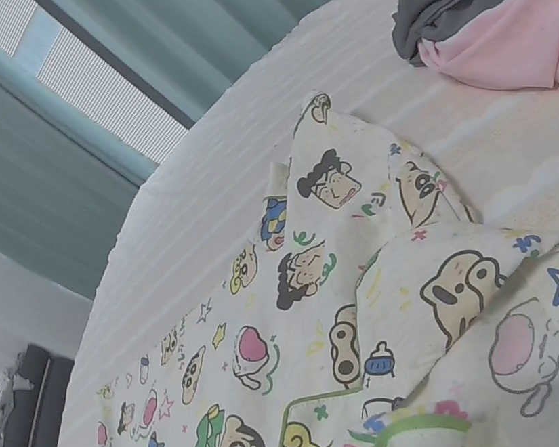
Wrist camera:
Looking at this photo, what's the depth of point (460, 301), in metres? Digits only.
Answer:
0.130
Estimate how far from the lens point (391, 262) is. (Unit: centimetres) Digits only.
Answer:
17.1
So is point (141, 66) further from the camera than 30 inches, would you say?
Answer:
yes
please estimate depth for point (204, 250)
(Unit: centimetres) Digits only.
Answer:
47.2
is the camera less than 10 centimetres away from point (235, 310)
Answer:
no
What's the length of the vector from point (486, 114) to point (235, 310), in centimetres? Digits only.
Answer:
25.8
